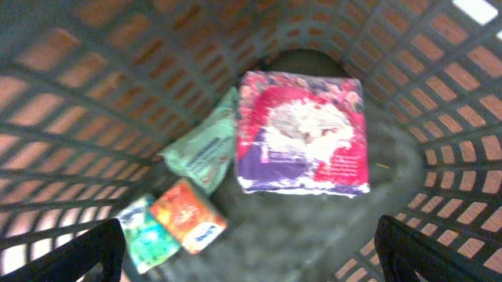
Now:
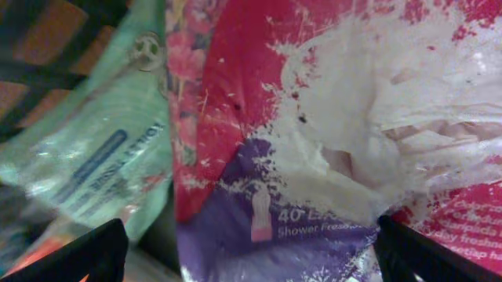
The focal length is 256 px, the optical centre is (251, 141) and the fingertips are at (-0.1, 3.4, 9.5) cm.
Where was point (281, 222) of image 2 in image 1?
[271, 157]
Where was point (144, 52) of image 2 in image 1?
[228, 112]
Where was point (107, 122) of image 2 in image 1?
[213, 134]
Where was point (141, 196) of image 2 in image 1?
[219, 165]
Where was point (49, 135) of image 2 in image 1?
[190, 139]
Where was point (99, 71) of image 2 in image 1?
[210, 118]
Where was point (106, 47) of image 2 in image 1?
[212, 111]
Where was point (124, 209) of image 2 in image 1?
[212, 170]
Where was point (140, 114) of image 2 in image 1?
[224, 132]
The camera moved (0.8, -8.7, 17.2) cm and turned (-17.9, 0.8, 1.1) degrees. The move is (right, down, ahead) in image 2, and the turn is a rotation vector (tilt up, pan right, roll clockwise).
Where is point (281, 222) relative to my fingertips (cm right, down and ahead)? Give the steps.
Same point in image 1: (271, 157)
Lens distortion: small
Corrected for the turn = (271, 157) rotated by (17.9, -0.8, -1.1) degrees = (267, 75)
Shift in y = 75 - 222 = -147 px
Pixels from centre = 75 - 141 = -66 px
Depth = (focal length · move down - pixels from centre · move ahead) / shift = (256 · (-8.7) - (-66) · 17.2) / (-147) = (-2227.2 - (-1135.2)) / (-147) = -1092 / (-147) = 7.4 cm
Right of the camera = (x - centre x) · depth / focal length = (281 - 251) · 7.4 / 256 = 0.9 cm
Down from the camera = (y - centre y) · depth / focal length = (222 - 141) · 7.4 / 256 = 2.3 cm
Offset = (right, down, depth) - fingertips = (0.9, 2.3, 7.4) - (-0.1, 3.4, 9.5) = (1.0, -1.1, -2.1) cm
If I closed now, would that point be between the fingertips? no
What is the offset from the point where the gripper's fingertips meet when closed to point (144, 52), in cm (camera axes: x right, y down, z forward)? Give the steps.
Same point in image 1: (228, 112)
Lens distortion: small
Corrected for the turn = (228, 112) rotated by (17.9, -0.8, -1.1) degrees = (221, 26)
Shift in x = 221 - 144 = 77 px
Pixels from centre = 221 - 251 = -30 px
Depth = (focal length · move right - pixels from centre · move ahead) / shift = (256 · 0.8 - (-30) · 17.2) / 77 = (204.8 - (-516)) / 77 = 720.8 / 77 = 9.4 cm
Right of the camera = (x - centre x) · depth / focal length = (144 - 251) · 9.4 / 256 = -3.9 cm
Down from the camera = (y - centre y) · depth / focal length = (52 - 141) · 9.4 / 256 = -3.3 cm
Offset = (right, down, depth) - fingertips = (-3.9, -3.3, 9.4) - (-0.1, 3.4, 9.5) = (-3.8, -6.7, -0.1) cm
If I closed now, would that point be between the fingertips? no
